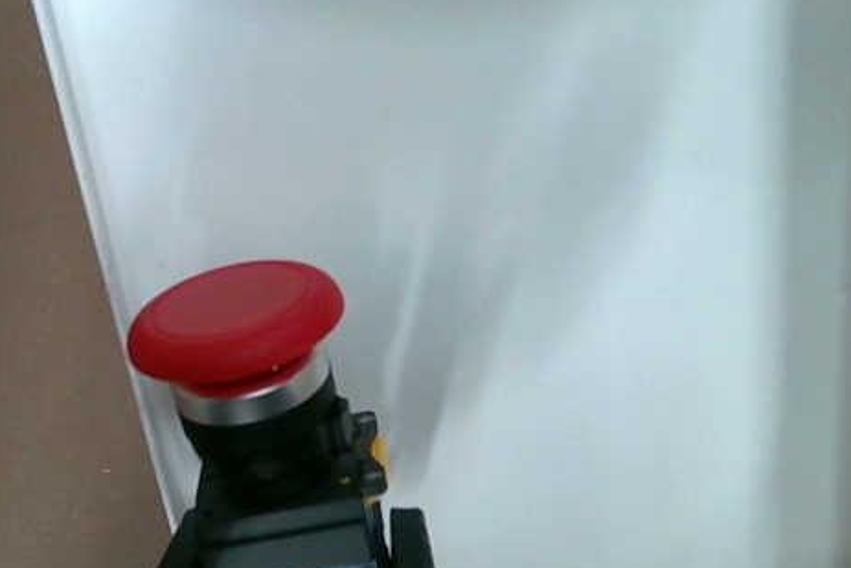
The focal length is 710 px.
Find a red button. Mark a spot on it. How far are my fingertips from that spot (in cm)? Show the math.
Where the fingertips would meet: at (303, 544), depth ≈ 16.4 cm
Red button: at (238, 328), depth ≈ 13.1 cm
Forward = object depth - fingertip depth = 13.1 - 16.4 = -3.3 cm
Right of the fingertips ≈ -1.0 cm
Down from the fingertips ≈ -5.2 cm
Total distance = sqrt(forward^2 + right^2 + down^2) = sqrt((-3.3)^2 + (-1.0)^2 + (-5.2)^2) = 6.2 cm
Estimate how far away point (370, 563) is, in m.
0.137
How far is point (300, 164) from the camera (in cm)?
21.6
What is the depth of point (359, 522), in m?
0.134
